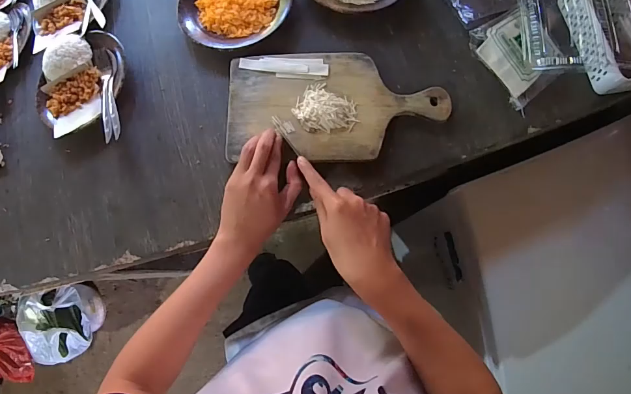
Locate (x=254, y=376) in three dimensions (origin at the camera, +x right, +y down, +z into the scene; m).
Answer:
(-0.057, 0.193, 0.397)

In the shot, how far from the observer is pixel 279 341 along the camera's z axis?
46.0cm

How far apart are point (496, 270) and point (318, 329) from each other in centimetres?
33.5

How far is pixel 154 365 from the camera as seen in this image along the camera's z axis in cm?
43.4

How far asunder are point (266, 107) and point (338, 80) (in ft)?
0.361

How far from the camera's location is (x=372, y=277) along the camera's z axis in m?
0.424

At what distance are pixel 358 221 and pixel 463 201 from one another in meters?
0.276

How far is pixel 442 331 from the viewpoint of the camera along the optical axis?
40.0 centimetres

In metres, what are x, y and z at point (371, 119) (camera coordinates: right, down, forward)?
(0.079, -0.104, 0.542)

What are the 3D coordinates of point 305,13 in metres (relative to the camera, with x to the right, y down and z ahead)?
(-0.007, -0.292, 0.599)

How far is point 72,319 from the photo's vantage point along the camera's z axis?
3.927ft

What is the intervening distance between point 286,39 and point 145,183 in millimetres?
314

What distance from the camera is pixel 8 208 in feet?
1.869

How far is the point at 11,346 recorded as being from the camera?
1.140 m

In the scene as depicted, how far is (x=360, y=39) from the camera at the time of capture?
1.914 feet

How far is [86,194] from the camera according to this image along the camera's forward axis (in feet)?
1.836
